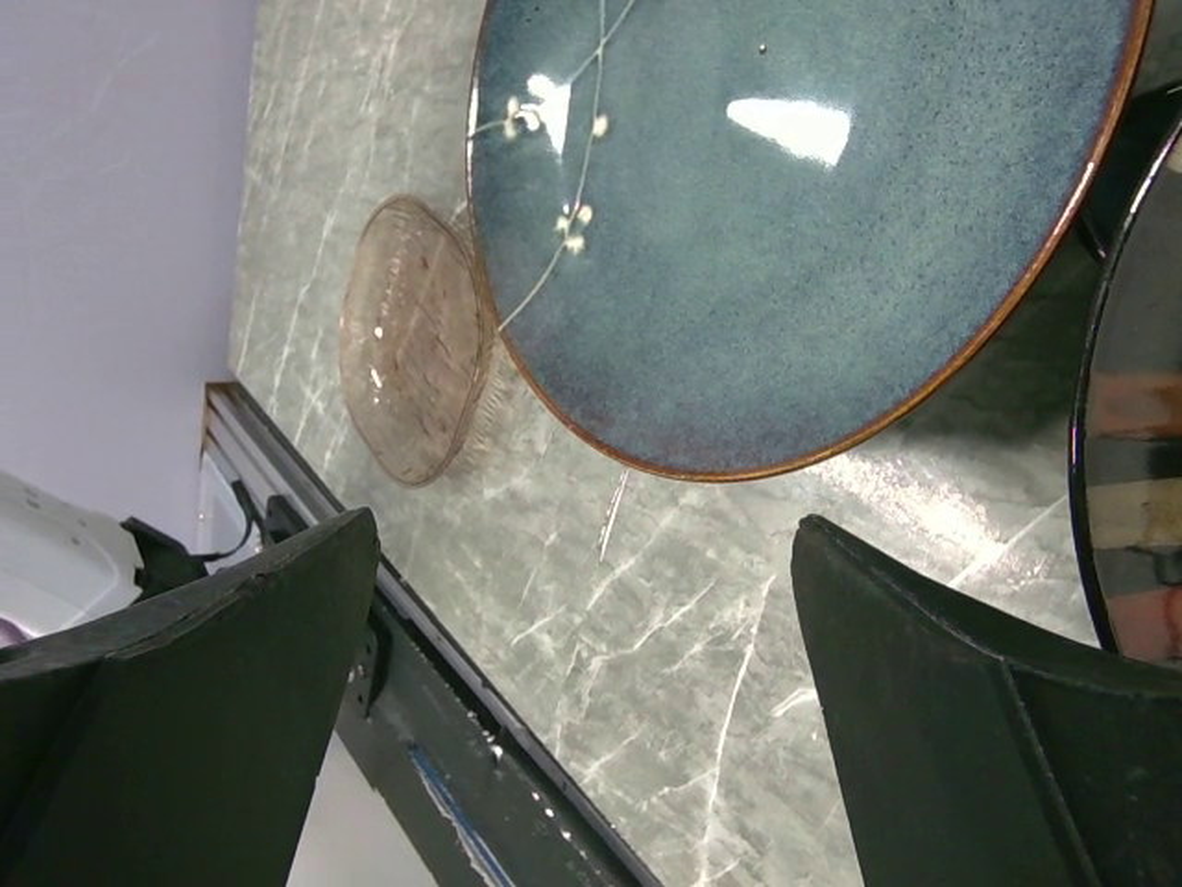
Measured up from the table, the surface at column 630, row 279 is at 4 centimeters.
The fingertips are 11 centimeters off the table.
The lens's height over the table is 21 centimeters.
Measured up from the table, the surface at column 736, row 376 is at 4 centimeters.
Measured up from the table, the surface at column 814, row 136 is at 4 centimeters.
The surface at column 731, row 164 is 4 centimeters above the table.
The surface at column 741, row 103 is 4 centimeters above the table.
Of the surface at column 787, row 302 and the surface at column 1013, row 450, the surface at column 787, row 302 is higher.
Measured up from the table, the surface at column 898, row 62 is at 4 centimeters.
